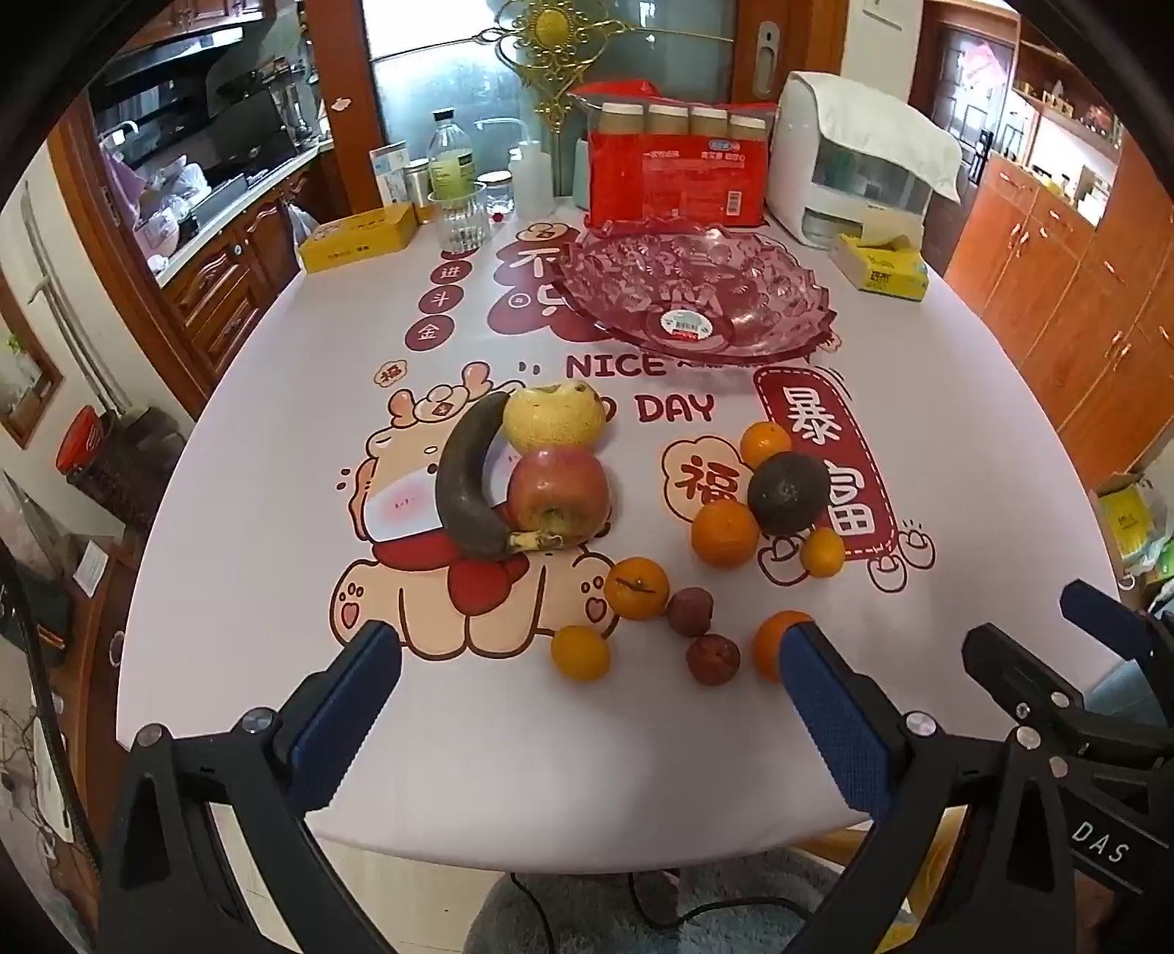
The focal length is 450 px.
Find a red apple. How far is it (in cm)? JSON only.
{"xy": [556, 492], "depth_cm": 26.6}
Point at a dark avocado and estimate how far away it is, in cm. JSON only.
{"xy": [789, 494], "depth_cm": 27.6}
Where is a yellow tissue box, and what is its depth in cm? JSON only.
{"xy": [385, 230], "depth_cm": 53.8}
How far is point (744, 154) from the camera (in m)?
0.484
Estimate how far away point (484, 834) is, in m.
0.208
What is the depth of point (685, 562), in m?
0.302
